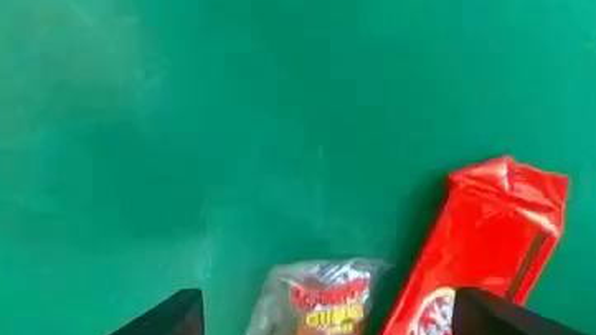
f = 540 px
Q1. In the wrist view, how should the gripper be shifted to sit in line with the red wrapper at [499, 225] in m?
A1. right 0.044; up 0.006

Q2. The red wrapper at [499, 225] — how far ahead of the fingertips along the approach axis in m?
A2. 0.034

